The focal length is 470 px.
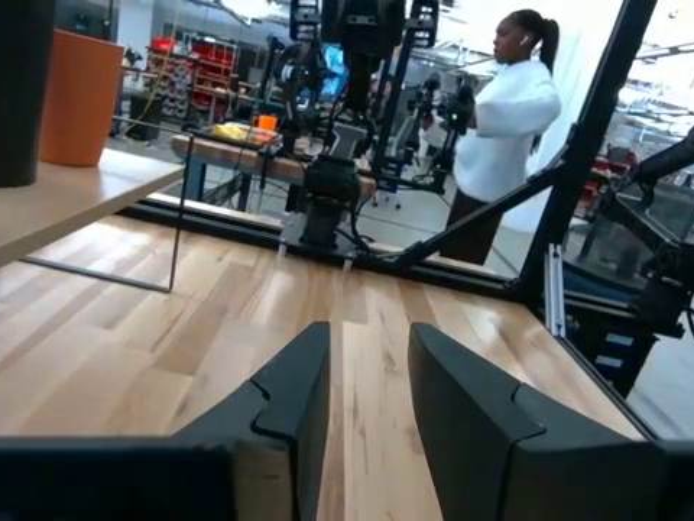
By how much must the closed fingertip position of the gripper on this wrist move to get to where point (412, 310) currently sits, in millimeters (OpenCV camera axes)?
(87, 52, 567)

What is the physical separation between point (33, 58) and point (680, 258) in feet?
2.977

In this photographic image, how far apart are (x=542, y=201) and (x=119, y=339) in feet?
2.098

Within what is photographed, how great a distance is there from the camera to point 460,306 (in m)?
0.735

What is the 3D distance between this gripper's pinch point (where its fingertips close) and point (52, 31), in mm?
320

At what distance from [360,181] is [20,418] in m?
0.561

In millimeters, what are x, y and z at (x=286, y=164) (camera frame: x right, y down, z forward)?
(-224, -357, 1743)

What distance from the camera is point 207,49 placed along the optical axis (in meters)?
4.598

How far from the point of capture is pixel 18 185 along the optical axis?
1.001 feet

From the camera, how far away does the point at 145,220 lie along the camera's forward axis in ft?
2.515

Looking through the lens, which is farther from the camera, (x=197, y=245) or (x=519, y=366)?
(x=197, y=245)

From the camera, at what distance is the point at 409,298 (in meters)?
0.714

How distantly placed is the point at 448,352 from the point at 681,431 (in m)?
2.756

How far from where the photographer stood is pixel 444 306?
0.719 meters

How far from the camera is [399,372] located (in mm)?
501

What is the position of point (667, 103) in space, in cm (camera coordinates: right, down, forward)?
(280.4, -137.4, 415.5)

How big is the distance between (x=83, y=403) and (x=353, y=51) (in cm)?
50.5

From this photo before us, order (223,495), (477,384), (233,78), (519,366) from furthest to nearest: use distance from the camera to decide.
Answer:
(233,78) > (519,366) > (477,384) > (223,495)

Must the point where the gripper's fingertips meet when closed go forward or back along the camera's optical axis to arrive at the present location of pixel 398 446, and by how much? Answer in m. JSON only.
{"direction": "forward", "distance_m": 0.274}

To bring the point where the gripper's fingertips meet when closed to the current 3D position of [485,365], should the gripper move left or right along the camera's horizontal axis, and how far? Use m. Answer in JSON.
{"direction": "right", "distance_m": 0.017}

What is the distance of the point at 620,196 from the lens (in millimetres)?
981

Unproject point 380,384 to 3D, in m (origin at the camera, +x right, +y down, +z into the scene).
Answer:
(0.034, 0.124, 0.470)

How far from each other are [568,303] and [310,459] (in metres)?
0.810

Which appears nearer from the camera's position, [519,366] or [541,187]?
[519,366]

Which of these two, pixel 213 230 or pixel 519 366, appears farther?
pixel 213 230

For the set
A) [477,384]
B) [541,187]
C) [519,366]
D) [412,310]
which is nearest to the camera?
[477,384]

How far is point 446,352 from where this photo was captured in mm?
90
